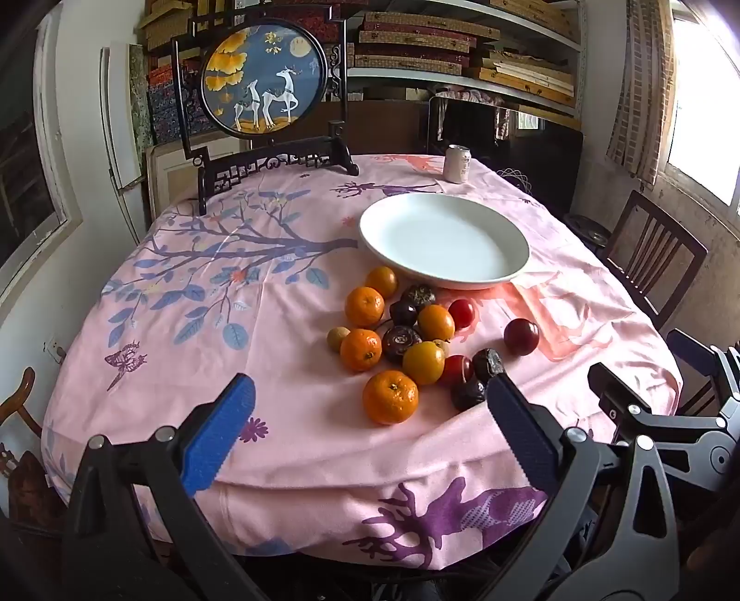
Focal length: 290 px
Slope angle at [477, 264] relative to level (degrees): 1
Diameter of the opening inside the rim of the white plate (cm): 24.7
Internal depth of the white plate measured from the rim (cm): 2.9
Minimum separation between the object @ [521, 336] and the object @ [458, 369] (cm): 5.8
